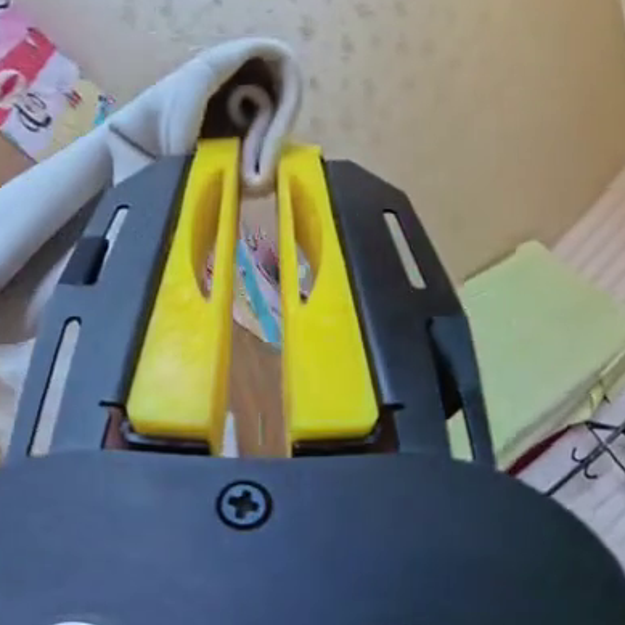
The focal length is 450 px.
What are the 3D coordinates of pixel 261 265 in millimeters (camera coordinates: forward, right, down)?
(2337, -265, -235)

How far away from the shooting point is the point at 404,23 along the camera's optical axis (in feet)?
6.824

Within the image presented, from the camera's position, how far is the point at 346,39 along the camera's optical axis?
2051 millimetres

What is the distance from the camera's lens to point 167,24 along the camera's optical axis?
5.741 ft

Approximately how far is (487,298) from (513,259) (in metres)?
0.408

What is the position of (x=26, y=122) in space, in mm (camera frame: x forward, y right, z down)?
(1143, -903, -537)

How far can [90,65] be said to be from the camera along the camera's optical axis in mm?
1750

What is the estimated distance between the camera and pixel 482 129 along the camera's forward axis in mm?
2670

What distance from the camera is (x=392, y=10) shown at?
201.7cm

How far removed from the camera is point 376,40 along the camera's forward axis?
210.1cm

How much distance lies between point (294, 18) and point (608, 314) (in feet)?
9.281

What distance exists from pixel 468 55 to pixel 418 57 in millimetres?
363

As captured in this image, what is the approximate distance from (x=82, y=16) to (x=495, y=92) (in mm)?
2488

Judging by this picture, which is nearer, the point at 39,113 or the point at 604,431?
the point at 39,113

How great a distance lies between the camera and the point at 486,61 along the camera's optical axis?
2380 millimetres

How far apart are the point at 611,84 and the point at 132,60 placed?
3508 millimetres

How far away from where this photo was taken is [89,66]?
175.2 cm

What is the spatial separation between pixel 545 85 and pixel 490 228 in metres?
1.106

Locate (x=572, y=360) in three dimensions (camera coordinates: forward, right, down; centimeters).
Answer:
(283.1, 171.0, 42.2)

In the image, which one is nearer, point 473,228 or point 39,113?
point 39,113
